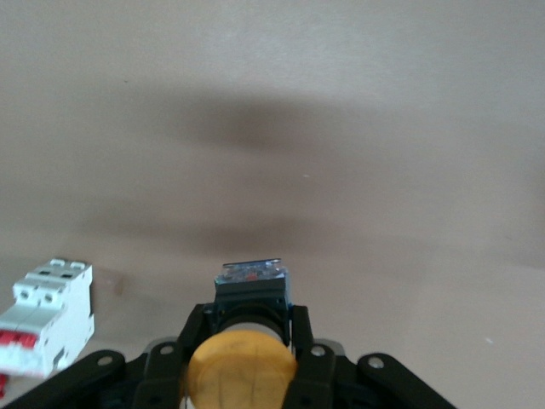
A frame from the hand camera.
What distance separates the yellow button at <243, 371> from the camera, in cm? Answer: 10.9
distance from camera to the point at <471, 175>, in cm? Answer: 25.2
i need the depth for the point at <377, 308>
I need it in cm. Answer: 29.2
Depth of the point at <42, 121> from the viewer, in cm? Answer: 23.9
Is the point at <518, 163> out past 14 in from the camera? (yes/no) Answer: no
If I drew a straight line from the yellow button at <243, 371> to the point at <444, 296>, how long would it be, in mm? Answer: 241
